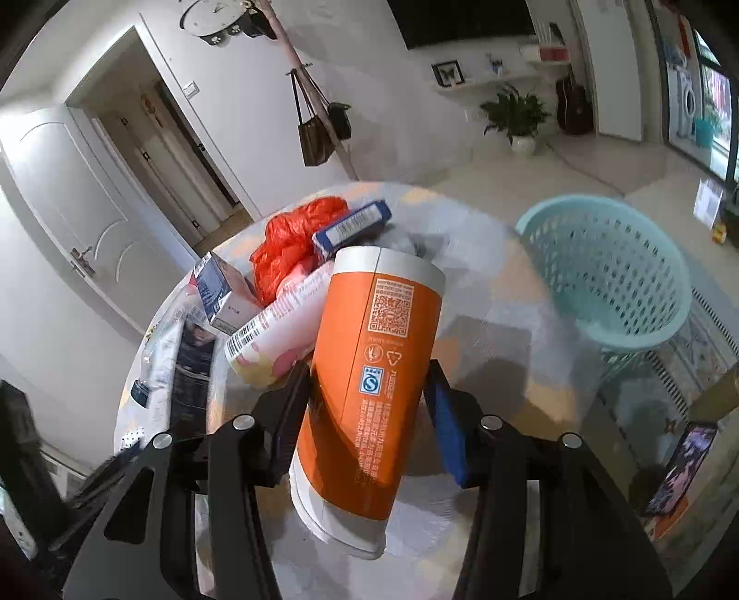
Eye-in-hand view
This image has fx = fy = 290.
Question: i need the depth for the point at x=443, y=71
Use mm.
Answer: 1302 mm.

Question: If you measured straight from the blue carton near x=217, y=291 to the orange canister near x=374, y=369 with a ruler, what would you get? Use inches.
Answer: 8.0 in.

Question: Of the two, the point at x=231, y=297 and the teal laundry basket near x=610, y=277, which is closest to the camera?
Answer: The point at x=231, y=297.

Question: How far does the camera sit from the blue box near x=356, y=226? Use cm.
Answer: 19.8 cm.

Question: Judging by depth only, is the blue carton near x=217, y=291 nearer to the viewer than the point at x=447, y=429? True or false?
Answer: False.

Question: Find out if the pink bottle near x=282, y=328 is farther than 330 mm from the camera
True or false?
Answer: False.

